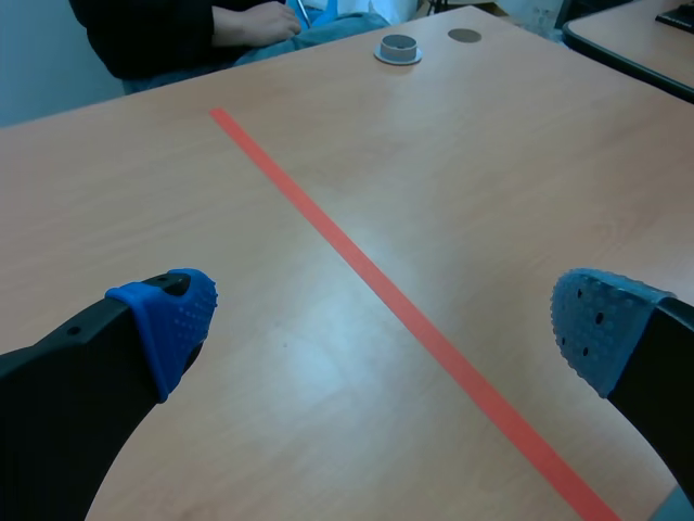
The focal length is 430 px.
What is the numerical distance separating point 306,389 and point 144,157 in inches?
12.67

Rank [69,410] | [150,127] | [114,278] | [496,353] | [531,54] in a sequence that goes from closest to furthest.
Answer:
[69,410], [496,353], [114,278], [150,127], [531,54]

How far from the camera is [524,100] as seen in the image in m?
0.56

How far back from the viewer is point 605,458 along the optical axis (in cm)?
29.2

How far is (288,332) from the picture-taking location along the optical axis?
1.124 feet

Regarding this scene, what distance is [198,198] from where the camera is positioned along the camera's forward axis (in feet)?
1.41

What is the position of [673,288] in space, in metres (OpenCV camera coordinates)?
(0.295, 0.018, 0.385)

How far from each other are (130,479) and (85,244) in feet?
0.73

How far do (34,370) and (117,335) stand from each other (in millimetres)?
18

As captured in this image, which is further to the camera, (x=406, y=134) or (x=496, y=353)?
(x=406, y=134)

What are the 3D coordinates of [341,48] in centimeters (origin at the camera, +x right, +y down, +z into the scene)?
(-1.4, -32.1, 61.8)

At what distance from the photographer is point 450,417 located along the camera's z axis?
0.31 m

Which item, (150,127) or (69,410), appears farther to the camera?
(150,127)

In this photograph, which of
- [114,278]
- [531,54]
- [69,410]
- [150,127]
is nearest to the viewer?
[69,410]

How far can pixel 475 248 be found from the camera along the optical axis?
40.4 centimetres

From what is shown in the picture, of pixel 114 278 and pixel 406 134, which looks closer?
pixel 114 278

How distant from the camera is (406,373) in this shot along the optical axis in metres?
0.33

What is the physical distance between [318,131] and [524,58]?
351 mm

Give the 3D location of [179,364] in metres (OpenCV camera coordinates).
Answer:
(-0.041, 0.023, 0.101)

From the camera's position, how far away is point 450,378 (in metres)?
0.32

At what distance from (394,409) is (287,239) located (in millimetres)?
184

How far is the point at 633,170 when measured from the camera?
0.48 meters

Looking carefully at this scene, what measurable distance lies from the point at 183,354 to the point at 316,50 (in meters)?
0.61
